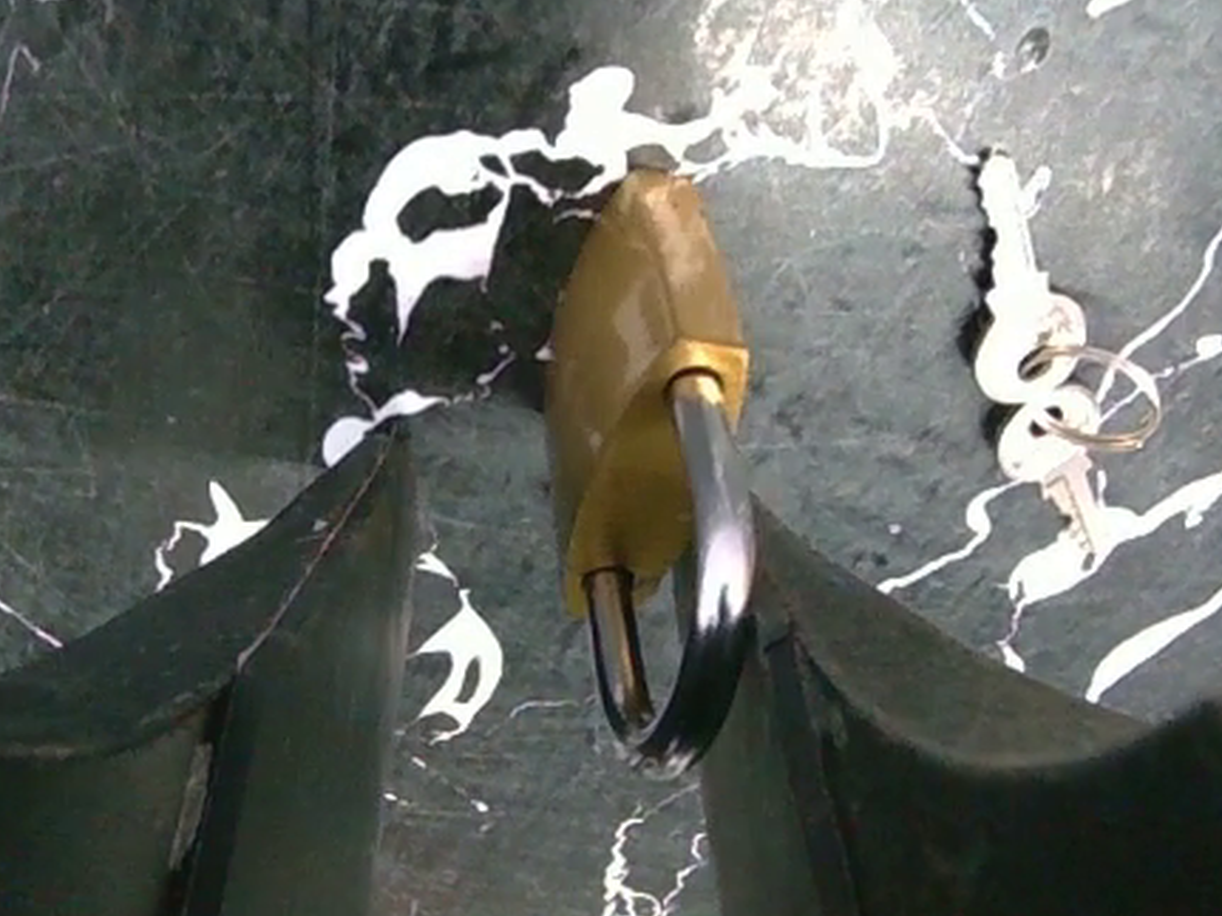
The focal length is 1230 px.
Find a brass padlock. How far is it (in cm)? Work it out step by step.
Position in the image: (650, 336)
Edge pixels: (640, 171), (660, 766)
Apparent span = sqrt((660 - 640)^2 + (766 - 171)^2) = 595 px
True span ≈ 5.9 cm
Depth = focal length * true span / apparent span = 1230 * 5.9 / 595 = 12.2 cm
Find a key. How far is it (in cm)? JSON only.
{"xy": [1033, 316], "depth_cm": 14.6}
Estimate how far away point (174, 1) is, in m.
0.117
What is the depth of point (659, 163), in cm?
13.2
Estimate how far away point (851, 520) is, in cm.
16.7
